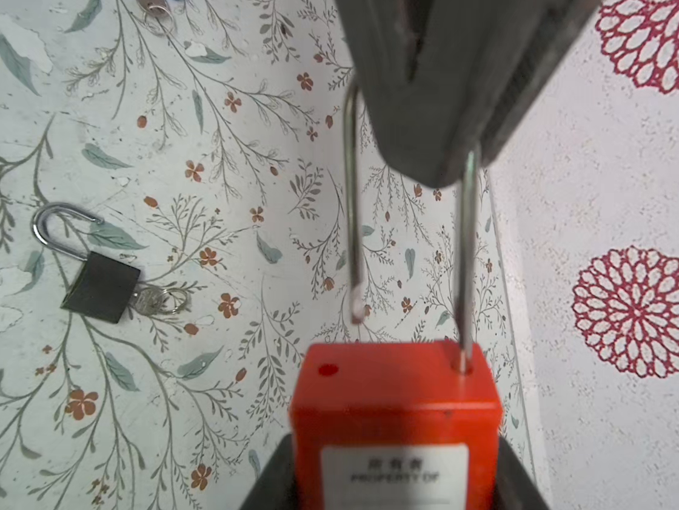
1. Less than 60 centimetres between the lens and the surface at (129, 277)? (yes/no)
Yes
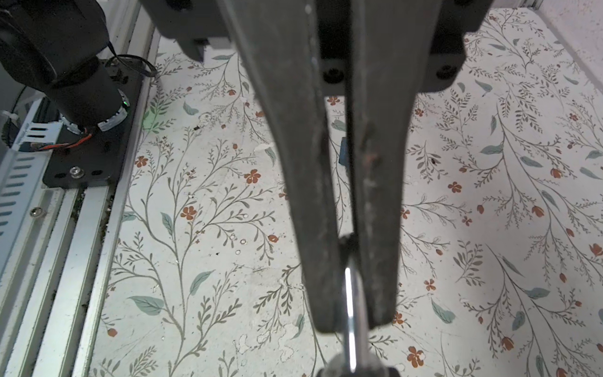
2. Less than 100 centimetres between the lens and the surface at (149, 44)? (yes/no)
Yes
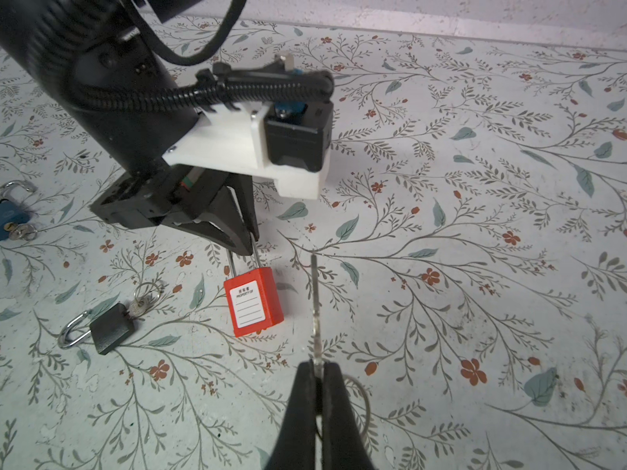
3. Less than 4 centimetres between the lens and the surface at (310, 393)? (yes/no)
No
